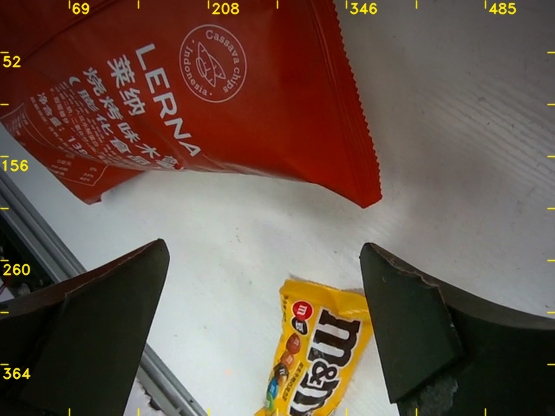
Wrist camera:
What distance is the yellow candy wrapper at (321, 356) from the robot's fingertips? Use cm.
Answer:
9.1 cm
